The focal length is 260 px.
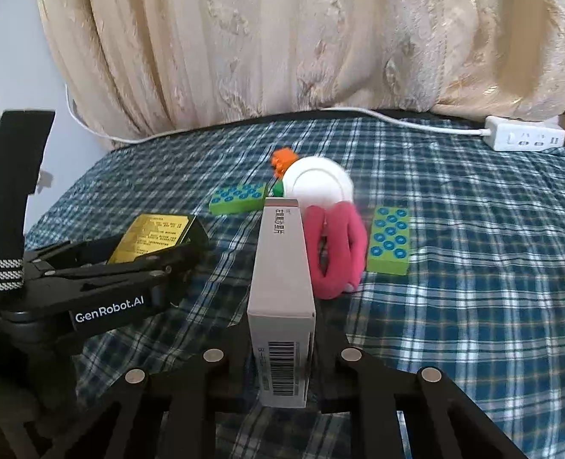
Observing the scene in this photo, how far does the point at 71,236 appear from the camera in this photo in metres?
0.342

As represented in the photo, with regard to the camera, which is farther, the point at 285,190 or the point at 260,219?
the point at 260,219

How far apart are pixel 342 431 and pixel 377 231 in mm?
144

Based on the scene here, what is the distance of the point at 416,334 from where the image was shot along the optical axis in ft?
0.463

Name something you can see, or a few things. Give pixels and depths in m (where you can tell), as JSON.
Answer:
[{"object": "white medicine box", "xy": [281, 278], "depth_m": 0.096}, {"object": "cream curtain", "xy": [283, 21], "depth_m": 0.348}, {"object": "white round cup", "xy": [318, 183], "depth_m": 0.199}, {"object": "white power strip", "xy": [525, 139]}, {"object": "pink toy", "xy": [337, 252], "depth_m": 0.173}]

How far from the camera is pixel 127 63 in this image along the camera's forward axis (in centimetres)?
42.9

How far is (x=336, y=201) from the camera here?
0.198 m

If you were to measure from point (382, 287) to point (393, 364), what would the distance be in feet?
0.187

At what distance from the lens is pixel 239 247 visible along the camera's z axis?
0.235 m

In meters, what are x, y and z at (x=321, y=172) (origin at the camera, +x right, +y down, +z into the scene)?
(0.030, -0.044, 0.199)

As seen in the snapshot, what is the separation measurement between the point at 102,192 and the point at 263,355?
0.517 metres

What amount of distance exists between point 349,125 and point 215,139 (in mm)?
250

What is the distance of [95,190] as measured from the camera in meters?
0.460

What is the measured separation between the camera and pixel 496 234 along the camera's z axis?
0.583 ft

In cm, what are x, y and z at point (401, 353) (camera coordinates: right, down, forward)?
(7.2, 7.5, 13.5)

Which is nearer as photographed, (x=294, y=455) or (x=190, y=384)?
(x=190, y=384)

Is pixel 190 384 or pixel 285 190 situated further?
pixel 285 190

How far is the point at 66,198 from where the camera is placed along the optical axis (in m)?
0.495
